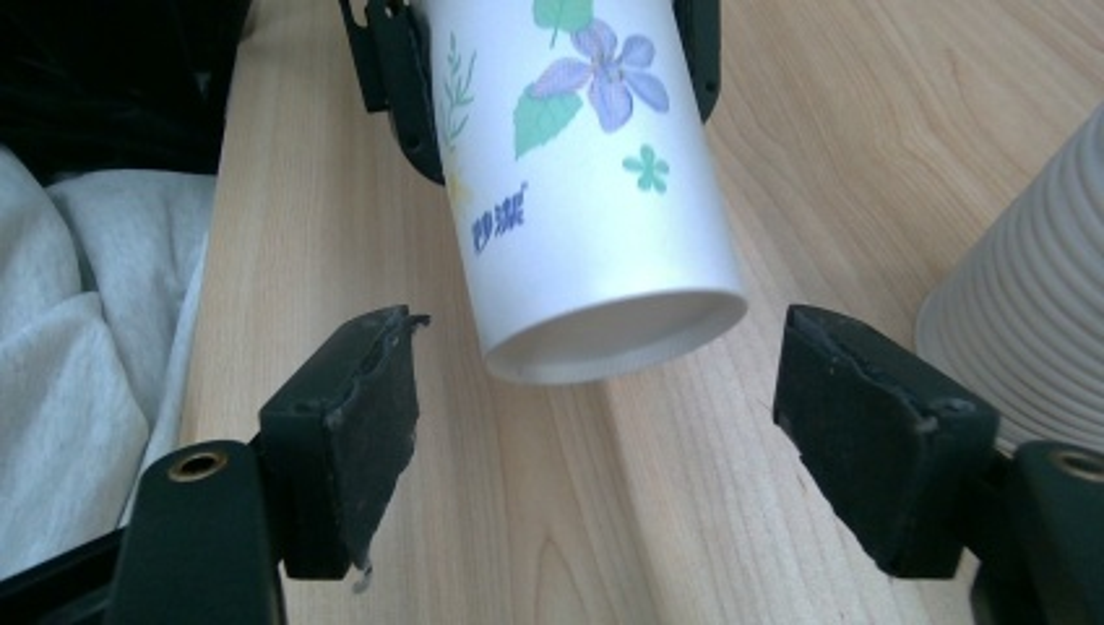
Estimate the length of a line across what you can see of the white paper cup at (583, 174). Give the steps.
True size ~ 5.2 cm
Opposite edges: (452, 202), (707, 148)
Apparent size = sqrt((707 - 452)**2 + (202 - 148)**2) = 261 px
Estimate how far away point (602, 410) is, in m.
0.195
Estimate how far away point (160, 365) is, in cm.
23.3
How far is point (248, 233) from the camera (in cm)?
25.8
